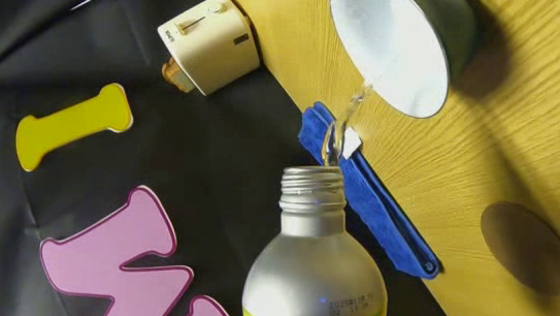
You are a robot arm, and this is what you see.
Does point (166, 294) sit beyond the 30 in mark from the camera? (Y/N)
N
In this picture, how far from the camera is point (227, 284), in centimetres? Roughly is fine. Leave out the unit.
49
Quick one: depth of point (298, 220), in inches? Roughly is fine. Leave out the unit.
4
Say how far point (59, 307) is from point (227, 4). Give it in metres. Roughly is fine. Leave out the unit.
0.69
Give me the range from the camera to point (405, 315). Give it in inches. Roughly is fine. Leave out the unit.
19
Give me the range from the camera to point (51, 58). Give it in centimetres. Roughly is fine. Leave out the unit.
54
